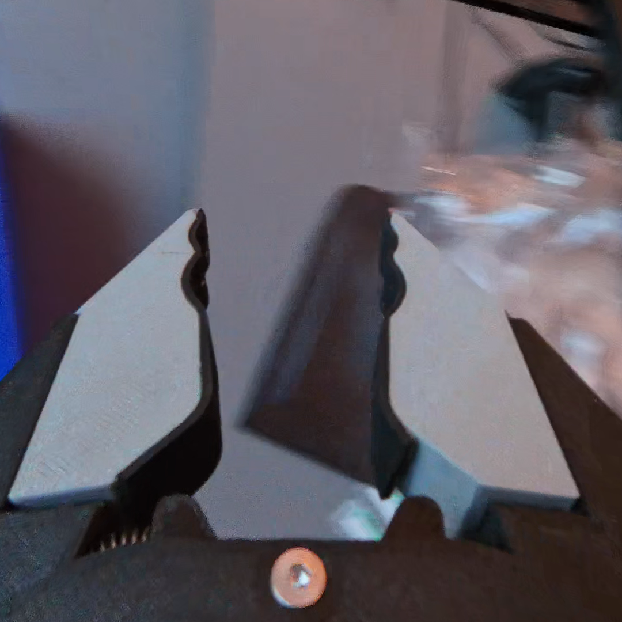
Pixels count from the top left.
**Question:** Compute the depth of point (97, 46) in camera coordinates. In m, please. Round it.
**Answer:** Around 0.40 meters

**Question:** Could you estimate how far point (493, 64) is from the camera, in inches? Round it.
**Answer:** Around 18 inches

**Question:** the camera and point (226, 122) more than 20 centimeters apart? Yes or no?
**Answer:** Yes

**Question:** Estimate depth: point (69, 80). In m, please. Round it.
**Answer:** Around 0.39 meters

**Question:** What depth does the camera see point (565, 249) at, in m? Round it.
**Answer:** Around 0.42 meters

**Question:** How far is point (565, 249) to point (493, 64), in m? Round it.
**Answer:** Around 0.21 meters

